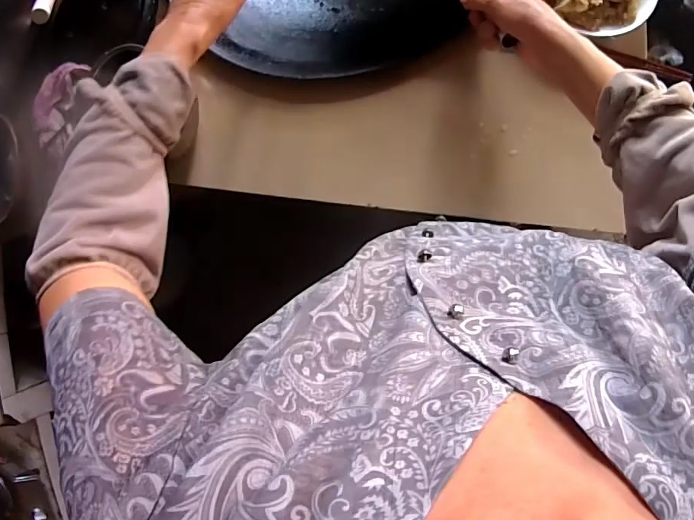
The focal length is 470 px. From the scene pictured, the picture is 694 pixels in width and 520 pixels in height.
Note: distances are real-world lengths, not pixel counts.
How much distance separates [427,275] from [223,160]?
15.98 inches

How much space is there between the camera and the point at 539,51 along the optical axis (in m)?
0.374

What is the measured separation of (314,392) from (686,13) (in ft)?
3.393

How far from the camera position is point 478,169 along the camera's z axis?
20.81 inches

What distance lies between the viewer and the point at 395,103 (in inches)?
20.89

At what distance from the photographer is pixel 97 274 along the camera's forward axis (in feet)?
0.951

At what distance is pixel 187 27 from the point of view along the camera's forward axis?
13.31 inches

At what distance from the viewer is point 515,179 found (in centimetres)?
52.1

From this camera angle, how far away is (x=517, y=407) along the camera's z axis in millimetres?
200

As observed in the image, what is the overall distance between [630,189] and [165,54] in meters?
0.389

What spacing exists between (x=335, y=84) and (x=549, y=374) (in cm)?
44.8

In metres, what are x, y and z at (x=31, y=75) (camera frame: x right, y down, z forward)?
(-0.585, -0.309, 0.667)

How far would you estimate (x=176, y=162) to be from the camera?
0.617m

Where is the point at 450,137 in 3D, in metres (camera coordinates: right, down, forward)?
(0.121, -0.142, 0.525)

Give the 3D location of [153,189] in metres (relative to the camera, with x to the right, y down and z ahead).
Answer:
(-0.151, -0.051, 0.342)

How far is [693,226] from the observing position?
0.873 feet
